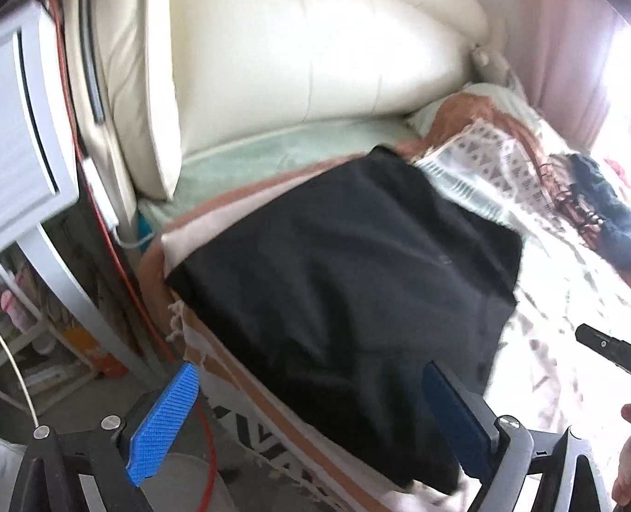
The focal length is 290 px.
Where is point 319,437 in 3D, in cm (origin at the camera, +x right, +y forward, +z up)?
(0.4, 18.7, -13.8)

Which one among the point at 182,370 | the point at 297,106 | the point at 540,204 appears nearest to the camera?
the point at 182,370

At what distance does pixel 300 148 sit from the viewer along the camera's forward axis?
0.527m

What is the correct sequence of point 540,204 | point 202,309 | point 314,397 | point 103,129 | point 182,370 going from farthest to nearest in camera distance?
1. point 540,204
2. point 103,129
3. point 202,309
4. point 314,397
5. point 182,370

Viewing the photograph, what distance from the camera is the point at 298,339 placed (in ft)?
0.554

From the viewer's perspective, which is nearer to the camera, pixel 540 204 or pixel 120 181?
pixel 120 181

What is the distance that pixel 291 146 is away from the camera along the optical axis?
525 millimetres

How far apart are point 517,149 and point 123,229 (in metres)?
0.910

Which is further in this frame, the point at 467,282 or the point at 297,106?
the point at 297,106

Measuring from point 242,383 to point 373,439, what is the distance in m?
0.135

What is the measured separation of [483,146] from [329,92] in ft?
1.377

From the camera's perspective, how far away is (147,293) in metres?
0.298

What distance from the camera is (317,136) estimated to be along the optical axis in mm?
579

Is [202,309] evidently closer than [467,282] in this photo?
Yes

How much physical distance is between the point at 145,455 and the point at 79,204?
581mm

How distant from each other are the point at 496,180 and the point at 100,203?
31.69 inches

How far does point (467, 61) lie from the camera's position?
2.623ft

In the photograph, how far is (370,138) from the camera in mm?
636

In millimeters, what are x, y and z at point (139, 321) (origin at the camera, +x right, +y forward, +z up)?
(-445, 609, -158)

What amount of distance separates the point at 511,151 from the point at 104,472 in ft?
2.902

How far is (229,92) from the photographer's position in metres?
0.370

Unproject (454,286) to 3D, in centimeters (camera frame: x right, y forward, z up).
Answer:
(12.6, 23.6, -2.5)

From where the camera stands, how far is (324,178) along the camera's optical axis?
1.000 ft
